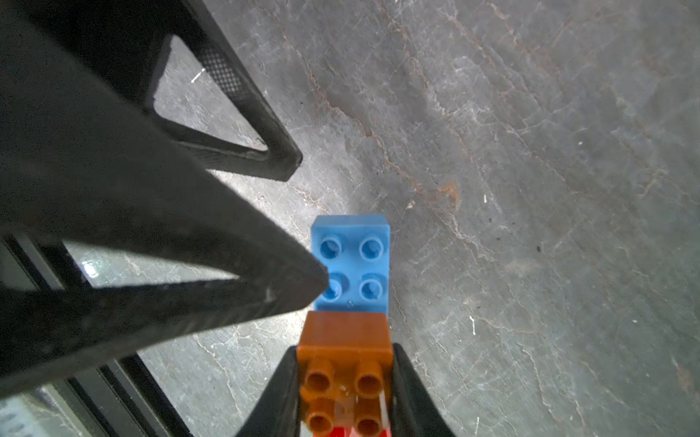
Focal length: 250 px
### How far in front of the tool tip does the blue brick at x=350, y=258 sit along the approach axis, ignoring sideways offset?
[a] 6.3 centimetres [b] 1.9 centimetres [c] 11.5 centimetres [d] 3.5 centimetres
[b] 1.9 centimetres

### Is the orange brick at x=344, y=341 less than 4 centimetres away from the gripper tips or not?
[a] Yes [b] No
[a] Yes

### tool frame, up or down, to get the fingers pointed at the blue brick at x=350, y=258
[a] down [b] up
[b] up

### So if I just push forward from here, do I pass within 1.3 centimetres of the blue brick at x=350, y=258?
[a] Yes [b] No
[b] No

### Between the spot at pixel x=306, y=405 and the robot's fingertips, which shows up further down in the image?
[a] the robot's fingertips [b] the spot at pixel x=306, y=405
[b] the spot at pixel x=306, y=405

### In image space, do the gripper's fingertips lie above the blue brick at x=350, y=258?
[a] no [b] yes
[a] no

